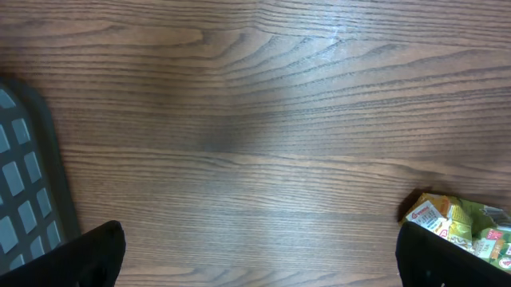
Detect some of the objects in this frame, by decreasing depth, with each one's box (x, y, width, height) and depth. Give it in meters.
- green snack package: [401, 194, 110, 79]; 0.268 m
- dark gray plastic basket: [0, 78, 80, 196]; 0.243 m

